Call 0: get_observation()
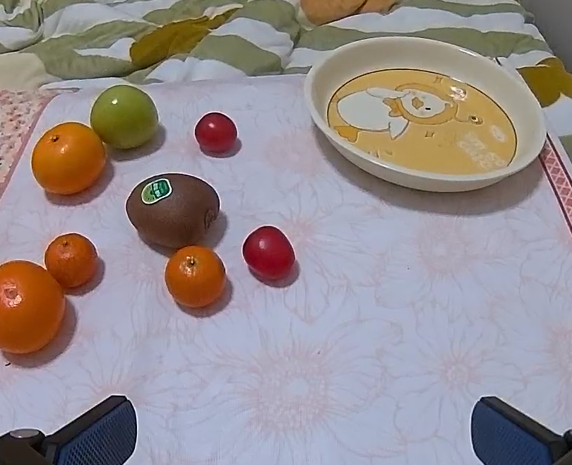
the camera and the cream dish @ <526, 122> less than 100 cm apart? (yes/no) Yes.
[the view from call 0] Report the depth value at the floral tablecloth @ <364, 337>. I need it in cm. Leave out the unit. 31.2
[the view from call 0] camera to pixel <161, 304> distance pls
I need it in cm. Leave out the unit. 32.9
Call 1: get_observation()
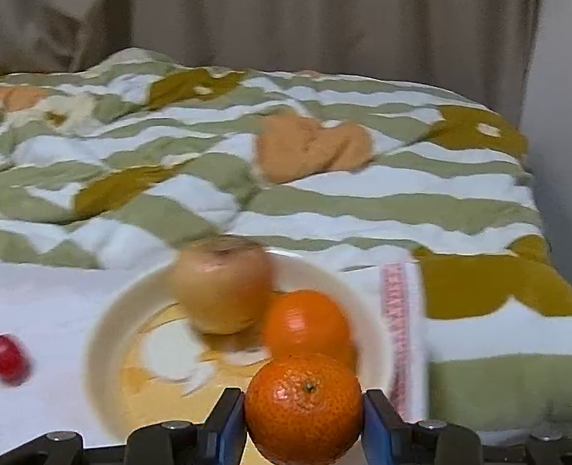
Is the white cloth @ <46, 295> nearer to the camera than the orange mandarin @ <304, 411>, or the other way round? orange mandarin
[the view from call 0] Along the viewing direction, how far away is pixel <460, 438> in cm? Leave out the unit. 26.6
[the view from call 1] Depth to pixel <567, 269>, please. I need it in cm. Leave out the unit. 98.0
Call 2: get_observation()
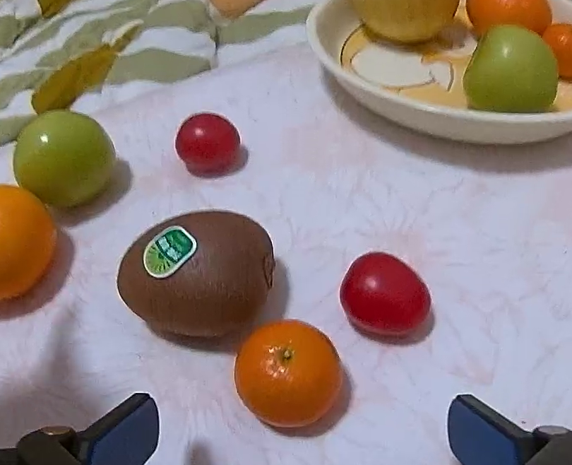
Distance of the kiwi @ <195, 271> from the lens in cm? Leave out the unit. 18.6
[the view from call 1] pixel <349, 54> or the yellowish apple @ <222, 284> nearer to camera yellowish apple @ <222, 284>
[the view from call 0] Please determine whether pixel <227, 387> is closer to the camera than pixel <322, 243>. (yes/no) Yes.
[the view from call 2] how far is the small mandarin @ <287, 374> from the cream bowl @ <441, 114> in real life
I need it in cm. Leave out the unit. 14.3
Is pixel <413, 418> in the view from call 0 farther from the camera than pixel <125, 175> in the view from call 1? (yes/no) No.
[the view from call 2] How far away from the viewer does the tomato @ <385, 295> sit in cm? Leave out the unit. 19.1
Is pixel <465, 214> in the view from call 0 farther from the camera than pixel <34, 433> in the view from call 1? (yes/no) Yes.
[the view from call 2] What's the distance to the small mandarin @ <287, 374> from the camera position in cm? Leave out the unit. 16.8
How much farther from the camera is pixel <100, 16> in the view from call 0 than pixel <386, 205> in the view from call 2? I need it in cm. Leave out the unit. 68.8
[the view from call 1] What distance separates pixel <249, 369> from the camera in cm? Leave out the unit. 34.4
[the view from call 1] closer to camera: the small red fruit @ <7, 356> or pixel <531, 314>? small red fruit @ <7, 356>
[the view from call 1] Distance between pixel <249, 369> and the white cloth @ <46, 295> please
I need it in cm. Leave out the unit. 19.6
